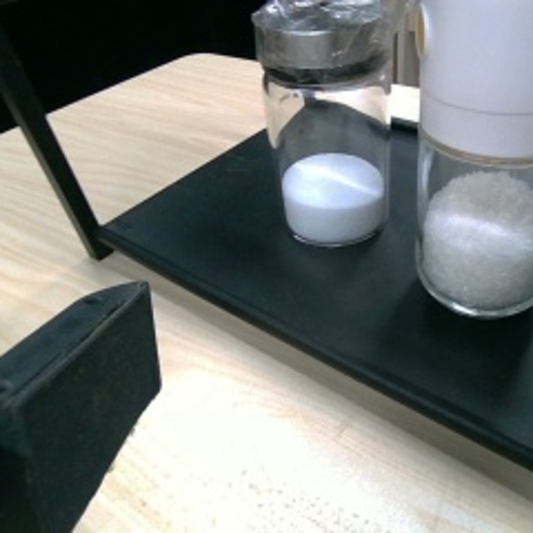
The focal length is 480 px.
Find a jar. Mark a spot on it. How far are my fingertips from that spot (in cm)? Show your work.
Where the fingertips would meet: pixel (372, 294), depth ~ 11.2 cm
Jar: pixel (332, 143), depth ~ 21.2 cm
Ahead = object depth - fingertip depth = 21.2 - 11.2 = 10.0 cm
Right of the fingertips ~ -1.0 cm
Down from the fingertips ~ -6.1 cm
Straight-line distance = sqrt(ahead**2 + right**2 + down**2) = sqrt(10.0**2 + (-1.0)**2 + (-6.1)**2) = 11.8 cm
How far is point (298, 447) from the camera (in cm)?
18.1
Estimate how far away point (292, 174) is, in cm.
23.2
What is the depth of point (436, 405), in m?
0.17
